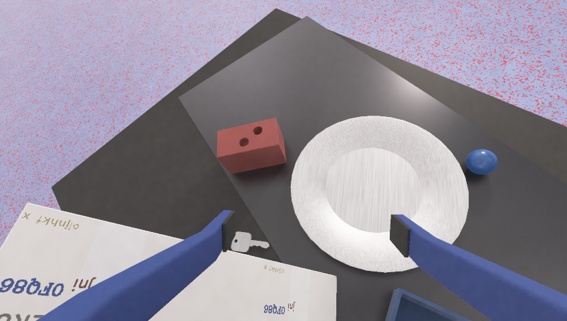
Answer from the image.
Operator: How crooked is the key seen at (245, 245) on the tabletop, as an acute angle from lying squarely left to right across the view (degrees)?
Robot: 10 degrees
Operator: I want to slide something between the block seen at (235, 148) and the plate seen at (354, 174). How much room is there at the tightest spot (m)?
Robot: 0.018 meters
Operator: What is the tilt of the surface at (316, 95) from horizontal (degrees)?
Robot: 0 degrees
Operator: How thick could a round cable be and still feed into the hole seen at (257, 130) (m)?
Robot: 0.013 meters
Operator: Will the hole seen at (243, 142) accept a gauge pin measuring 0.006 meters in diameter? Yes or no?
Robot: Yes
